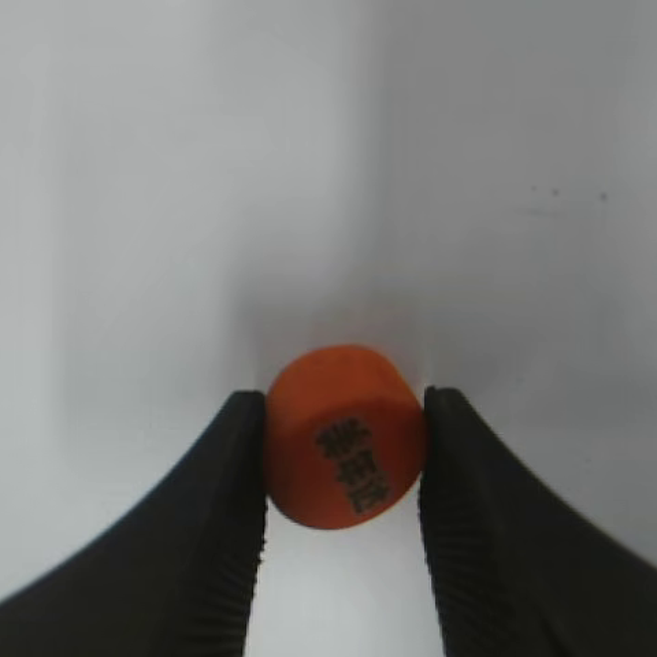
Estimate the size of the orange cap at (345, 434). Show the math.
Real size ≈ 2.9 cm
Endpoints: (345, 345), (345, 526)
Size in the image = 526 − 345 = 181 px
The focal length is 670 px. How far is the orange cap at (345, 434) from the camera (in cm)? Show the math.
Depth = focal length × real size / size in the image = 670 × 2.9 / 181 = 10.7 cm
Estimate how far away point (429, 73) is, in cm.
12.1
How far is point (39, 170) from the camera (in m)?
0.129
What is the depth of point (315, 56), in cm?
12.2
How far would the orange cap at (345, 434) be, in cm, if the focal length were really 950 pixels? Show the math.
Depth = focal length × real size / size in the image = 950 × 2.9 / 181 = 15.2 cm
